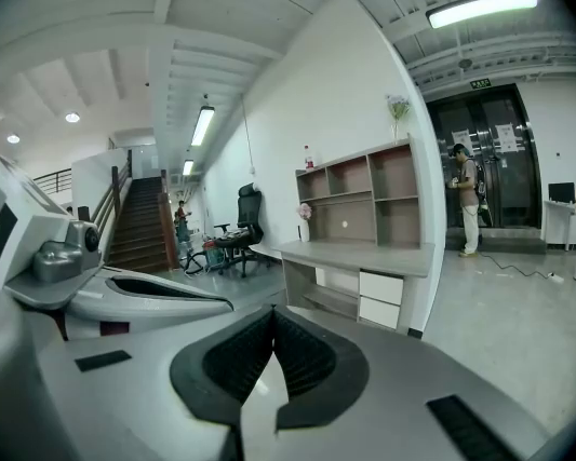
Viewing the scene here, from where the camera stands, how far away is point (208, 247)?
7.152ft

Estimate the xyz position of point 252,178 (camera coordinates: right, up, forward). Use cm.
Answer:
(-49.5, 73.1, 218.9)

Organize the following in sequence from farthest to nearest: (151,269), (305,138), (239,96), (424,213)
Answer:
(151,269) → (239,96) → (305,138) → (424,213)

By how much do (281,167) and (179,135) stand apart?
8.910ft

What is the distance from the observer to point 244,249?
2123 mm

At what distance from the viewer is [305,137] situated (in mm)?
1336

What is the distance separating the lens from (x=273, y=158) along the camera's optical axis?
174.2 cm

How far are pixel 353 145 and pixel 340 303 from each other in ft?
3.704

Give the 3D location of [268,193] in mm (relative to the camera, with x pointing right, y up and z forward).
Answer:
(-234, 449, 1949)

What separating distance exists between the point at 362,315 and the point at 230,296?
1.214 metres

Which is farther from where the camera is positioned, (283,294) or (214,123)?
(214,123)

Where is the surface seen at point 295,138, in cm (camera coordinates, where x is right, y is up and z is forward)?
(8.3, 87.1, 142.5)

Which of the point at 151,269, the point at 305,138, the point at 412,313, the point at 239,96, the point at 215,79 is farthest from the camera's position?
the point at 151,269

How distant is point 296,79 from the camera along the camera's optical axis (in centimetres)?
121.6

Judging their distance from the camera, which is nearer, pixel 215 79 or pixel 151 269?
pixel 215 79

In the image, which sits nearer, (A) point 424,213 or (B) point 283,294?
(A) point 424,213

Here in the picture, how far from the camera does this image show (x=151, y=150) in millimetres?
3960

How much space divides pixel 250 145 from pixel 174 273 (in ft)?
7.588

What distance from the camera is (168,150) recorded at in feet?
9.503

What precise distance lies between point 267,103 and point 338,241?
175.5cm

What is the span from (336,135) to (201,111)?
1.946 m

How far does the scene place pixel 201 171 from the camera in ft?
13.826

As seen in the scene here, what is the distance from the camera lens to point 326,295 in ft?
4.160
